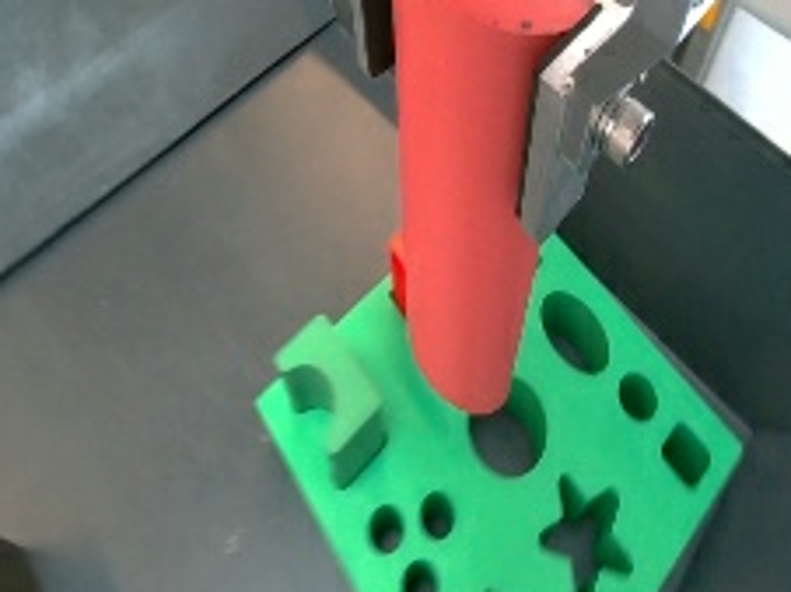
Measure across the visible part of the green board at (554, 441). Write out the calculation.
True size ≈ 24.1 cm
Opposite edges: (342, 560), (678, 373)
Size in the image = √((678 - 342)² + (560 - 373)²) = 385 px
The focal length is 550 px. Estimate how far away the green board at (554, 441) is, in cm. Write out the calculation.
Distance = focal length · true size / size in the image = 550 · 24.1 / 385 = 34.4 cm
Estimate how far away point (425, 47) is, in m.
0.13
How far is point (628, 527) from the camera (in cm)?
33.4
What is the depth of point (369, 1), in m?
0.15
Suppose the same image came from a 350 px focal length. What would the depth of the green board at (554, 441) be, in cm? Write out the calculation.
Distance = focal length · true size / size in the image = 350 · 24.1 / 385 = 21.9 cm
